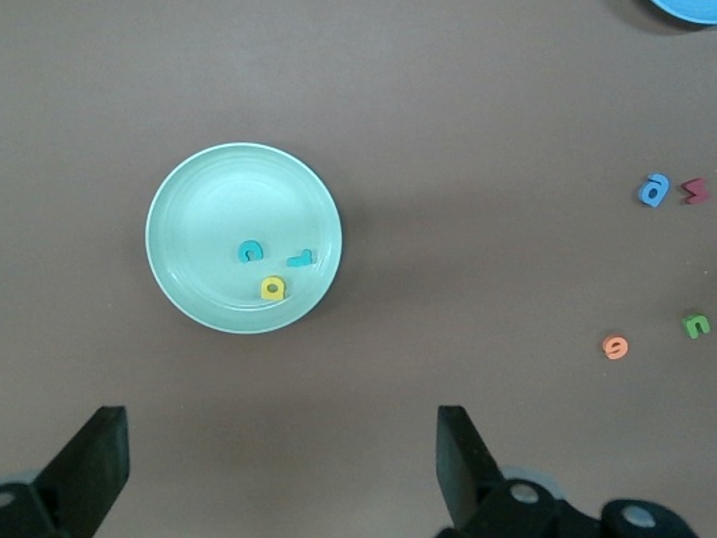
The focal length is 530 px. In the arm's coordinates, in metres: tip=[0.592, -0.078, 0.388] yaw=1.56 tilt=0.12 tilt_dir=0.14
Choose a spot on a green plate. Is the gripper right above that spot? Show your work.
Green plate: at (236, 193)
Where the gripper would land: (300, 201)
Error right in the image: about -0.066 m
Error up in the image: about 0.010 m
Image right, in the arm's axes = (cos(yaw), sin(yaw)) = (cos(1.56), sin(1.56)) = (0.011, 1.000)
Image up, in the arm's axes = (-sin(yaw), cos(yaw)) = (-1.000, 0.011)
Move = error right * image right + error up * image up = -0.066 * (0.011, 1.000) + 0.010 * (-1.000, 0.011) = (-0.011, -0.066) m
Target = tip + move = (0.592, -0.078) + (-0.011, -0.066) = (0.581, -0.144) m
Distance to move = sqrt((-0.011)^2 + (-0.066)^2) = 0.067 m
Lined up (within 0.02 m)? 0.067 >= 0.02, so no
